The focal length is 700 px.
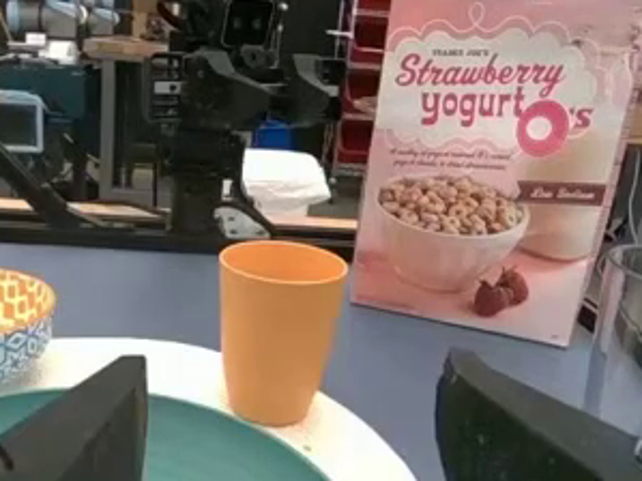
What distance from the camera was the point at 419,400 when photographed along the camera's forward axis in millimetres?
503

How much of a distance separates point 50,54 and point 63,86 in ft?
0.64

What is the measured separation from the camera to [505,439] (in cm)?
8.6

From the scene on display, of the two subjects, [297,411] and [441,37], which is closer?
[297,411]

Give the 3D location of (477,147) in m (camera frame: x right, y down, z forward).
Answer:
(0.128, -0.077, 0.611)

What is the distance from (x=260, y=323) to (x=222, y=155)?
0.35 meters

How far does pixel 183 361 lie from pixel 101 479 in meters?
0.43

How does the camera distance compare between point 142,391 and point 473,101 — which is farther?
point 473,101

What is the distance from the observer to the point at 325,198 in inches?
103.12

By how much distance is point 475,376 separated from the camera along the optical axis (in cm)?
9.8

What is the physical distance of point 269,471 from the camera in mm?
342

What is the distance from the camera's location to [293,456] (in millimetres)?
341

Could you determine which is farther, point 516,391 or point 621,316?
point 621,316

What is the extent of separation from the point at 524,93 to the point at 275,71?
0.20 m

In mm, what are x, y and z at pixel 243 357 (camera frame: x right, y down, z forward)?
(-47, 70, 415)

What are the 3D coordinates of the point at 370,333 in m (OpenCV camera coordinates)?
(0.039, 0.080, 0.605)

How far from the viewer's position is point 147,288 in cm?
63.5

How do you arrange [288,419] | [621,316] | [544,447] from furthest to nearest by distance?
[288,419]
[621,316]
[544,447]

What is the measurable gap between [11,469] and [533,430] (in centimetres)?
5.6

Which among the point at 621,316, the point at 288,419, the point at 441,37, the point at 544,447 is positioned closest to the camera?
the point at 544,447

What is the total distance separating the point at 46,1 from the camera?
2.97m

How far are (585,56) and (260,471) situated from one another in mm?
425

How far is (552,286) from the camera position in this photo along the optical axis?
24.99 inches
